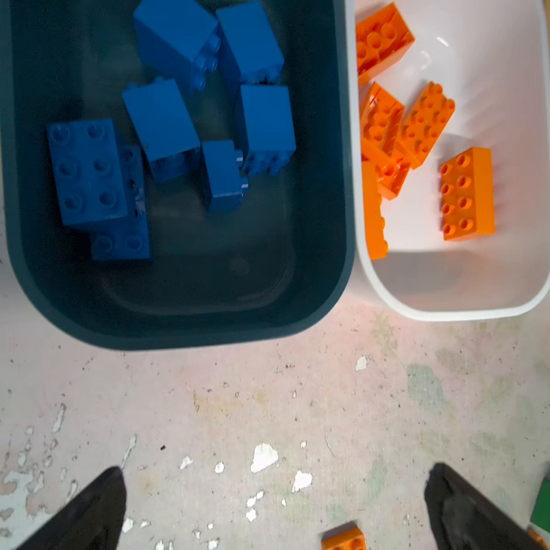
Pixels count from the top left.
Operator: If only the left half of the picture were blacked out, would the small orange studded plastic brick near (x=467, y=173) be mostly blacked out too?
Robot: no
Operator: If a tool sweeps the small orange studded plastic brick near (x=467, y=173) leftward in the camera image, does the small orange studded plastic brick near (x=467, y=173) get closer to the small blue lego near (x=263, y=111)?
Robot: yes
Operator: Sliding the camera sideways to get the white rounded plastic tub near (x=480, y=50) out of the shot quickest, which way should it move, left or right?
Robot: left
